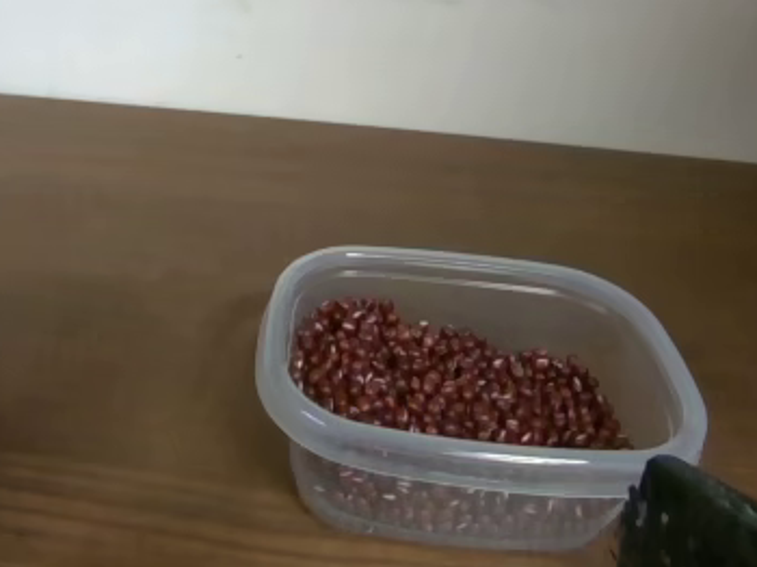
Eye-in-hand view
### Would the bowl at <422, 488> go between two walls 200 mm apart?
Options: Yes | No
Yes

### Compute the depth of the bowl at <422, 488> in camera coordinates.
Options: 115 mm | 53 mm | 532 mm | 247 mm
247 mm

